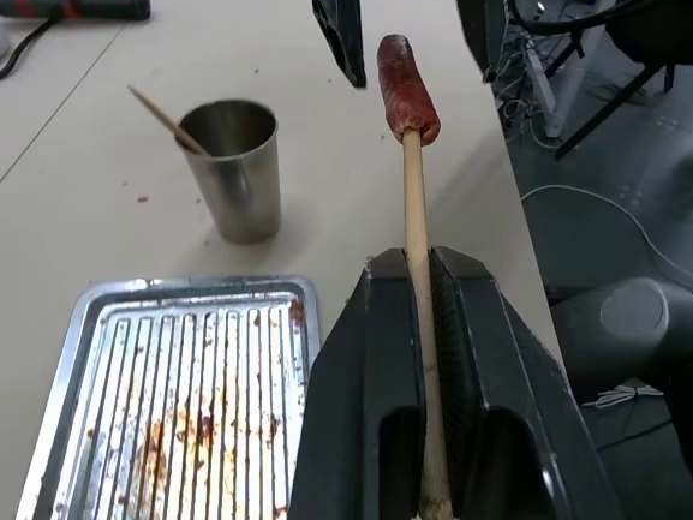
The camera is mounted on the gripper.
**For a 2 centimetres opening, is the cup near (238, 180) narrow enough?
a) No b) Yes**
a)

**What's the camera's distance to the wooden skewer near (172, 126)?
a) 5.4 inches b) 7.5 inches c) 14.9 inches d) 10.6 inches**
d)

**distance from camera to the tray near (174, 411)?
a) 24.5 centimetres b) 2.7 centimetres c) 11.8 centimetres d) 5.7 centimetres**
a)

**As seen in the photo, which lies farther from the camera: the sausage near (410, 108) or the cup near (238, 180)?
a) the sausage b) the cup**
b)

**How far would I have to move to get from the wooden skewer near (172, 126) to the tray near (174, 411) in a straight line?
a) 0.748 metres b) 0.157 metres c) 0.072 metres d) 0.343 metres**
b)

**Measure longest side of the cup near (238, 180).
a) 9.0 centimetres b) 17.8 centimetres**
a)

